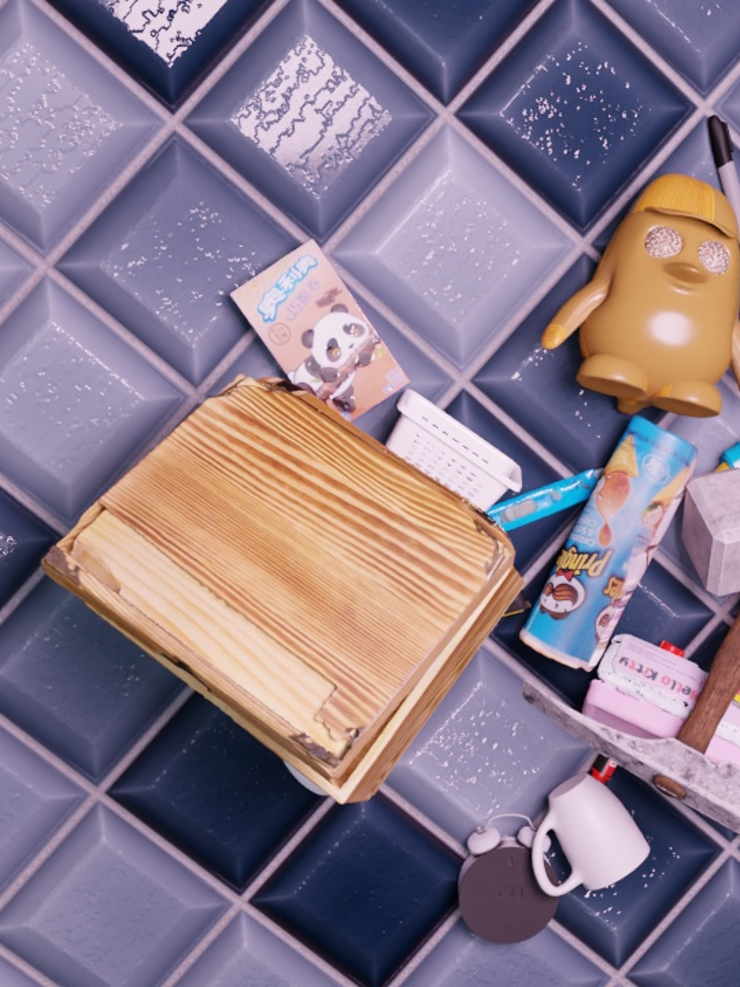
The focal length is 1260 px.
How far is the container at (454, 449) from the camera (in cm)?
111.5
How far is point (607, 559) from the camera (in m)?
1.10
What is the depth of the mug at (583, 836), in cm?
116.9
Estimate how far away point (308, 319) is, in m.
1.09
